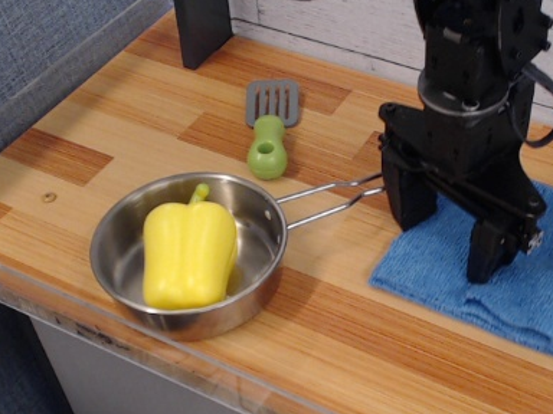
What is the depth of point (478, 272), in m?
0.433
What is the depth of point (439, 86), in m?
0.376
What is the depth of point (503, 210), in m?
0.407
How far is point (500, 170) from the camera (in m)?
0.408
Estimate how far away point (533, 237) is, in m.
0.405
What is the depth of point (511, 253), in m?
0.444
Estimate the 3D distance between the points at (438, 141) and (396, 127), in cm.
3.5
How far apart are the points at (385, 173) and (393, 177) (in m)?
0.007
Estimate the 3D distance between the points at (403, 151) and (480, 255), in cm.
6.5
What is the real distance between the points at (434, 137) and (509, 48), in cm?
6.8
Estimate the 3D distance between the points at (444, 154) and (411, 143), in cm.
2.6
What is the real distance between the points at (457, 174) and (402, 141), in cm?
4.5
